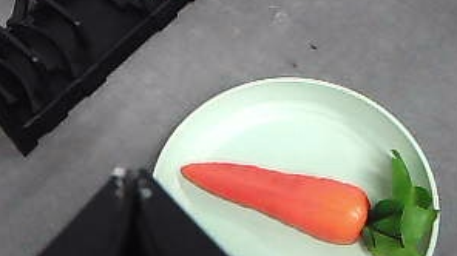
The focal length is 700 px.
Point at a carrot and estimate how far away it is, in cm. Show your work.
Pixel: (328, 208)
Opposite edges: (181, 169), (365, 220)
Size in the image = √((365 - 181)² + (220 - 169)²) = 191 px
True size ≈ 13.9 cm
Depth = focal length × true size / size in the image = 700 × 13.9 / 191 = 50.9 cm
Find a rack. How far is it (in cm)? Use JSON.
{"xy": [30, 74], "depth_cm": 62.9}
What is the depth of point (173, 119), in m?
0.595
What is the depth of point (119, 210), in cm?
11.1
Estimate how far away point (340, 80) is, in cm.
57.9
